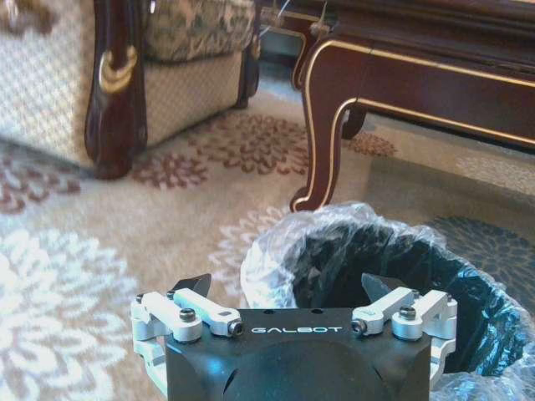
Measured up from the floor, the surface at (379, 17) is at 18 inches.
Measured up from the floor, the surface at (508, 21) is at 19 inches.
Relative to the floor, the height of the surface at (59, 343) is 0 inches.
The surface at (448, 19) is 19 inches above the floor.
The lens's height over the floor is 18 inches.
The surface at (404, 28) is 18 inches above the floor.
